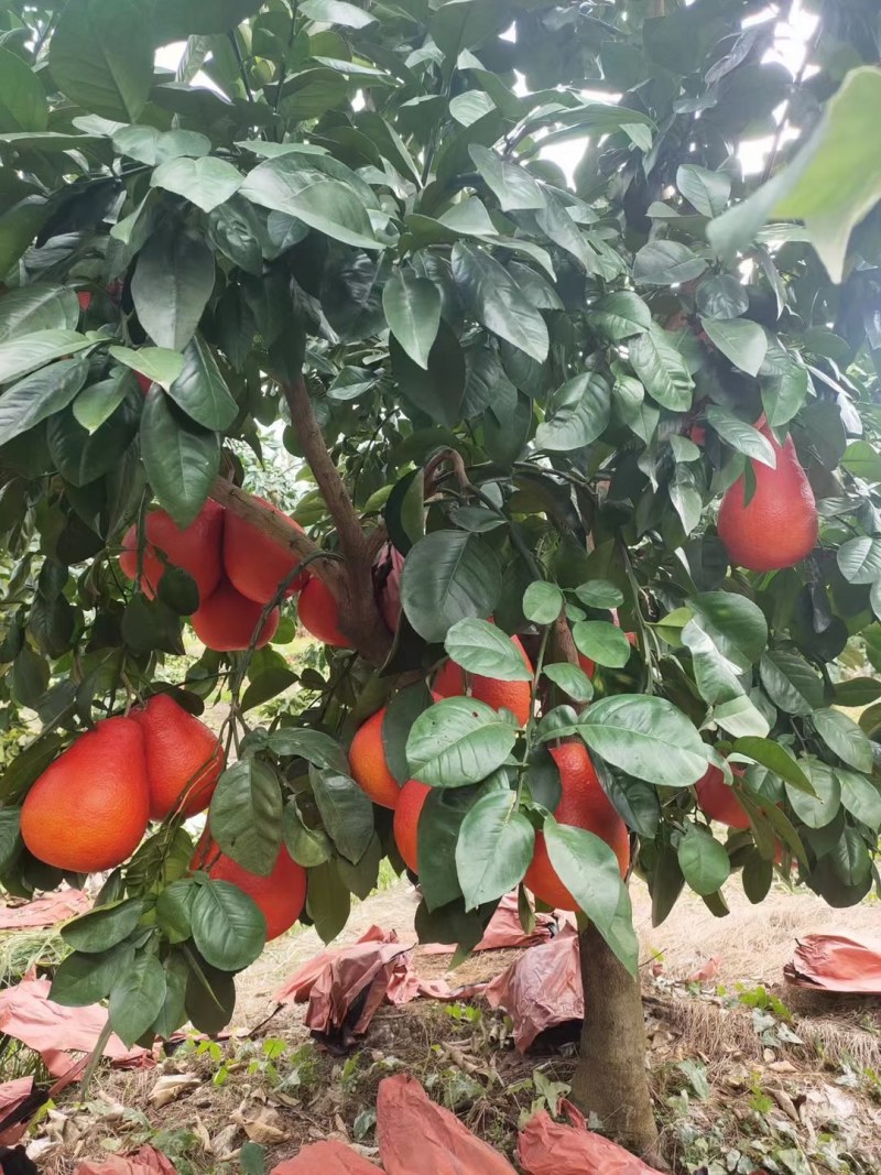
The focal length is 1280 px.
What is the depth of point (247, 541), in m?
1.517
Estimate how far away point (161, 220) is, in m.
1.018
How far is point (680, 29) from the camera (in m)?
1.340
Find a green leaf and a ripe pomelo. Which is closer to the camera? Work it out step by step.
Green leaf: pixel (595, 887), depth ~ 97.4 cm
Ripe pomelo: pixel (580, 816), depth ~ 116.5 cm
Compare the depths: 97.4 < 116.5
Answer: green leaf
